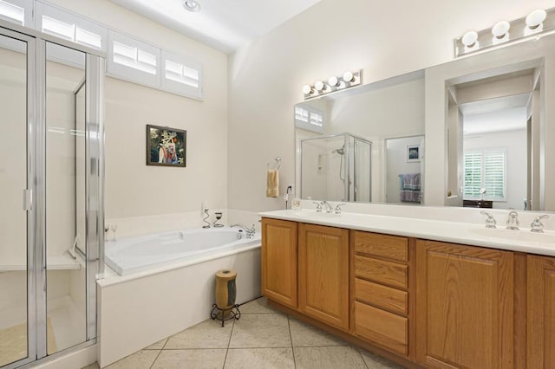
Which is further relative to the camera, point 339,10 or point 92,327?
point 339,10

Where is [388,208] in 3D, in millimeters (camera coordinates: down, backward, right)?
(201, -2152, 941)

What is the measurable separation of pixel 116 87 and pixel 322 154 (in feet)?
7.50

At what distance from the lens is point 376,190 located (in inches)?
87.7

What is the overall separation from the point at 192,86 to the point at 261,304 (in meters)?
2.75

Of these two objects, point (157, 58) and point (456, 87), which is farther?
point (157, 58)

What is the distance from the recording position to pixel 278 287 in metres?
2.26

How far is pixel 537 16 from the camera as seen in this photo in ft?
5.00

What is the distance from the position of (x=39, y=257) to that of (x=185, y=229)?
1.66m

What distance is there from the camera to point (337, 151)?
250 cm

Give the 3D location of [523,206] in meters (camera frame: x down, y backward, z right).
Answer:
(0.14, -1.59, 1.53)

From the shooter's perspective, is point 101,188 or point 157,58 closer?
point 101,188

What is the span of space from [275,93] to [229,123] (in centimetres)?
93

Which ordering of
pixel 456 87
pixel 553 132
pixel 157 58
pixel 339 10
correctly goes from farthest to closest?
pixel 157 58 → pixel 339 10 → pixel 456 87 → pixel 553 132

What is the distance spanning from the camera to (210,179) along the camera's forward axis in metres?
3.53

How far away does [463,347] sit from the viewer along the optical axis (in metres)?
1.32

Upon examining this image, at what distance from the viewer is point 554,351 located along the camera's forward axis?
1.11m

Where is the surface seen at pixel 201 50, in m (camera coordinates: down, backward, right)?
(-1.79, -3.41, -1.01)

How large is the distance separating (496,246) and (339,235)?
858 mm

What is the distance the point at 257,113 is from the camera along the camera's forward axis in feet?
10.8

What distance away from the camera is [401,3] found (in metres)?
2.08

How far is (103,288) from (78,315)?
34 centimetres

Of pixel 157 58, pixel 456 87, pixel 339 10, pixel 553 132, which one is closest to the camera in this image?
pixel 553 132
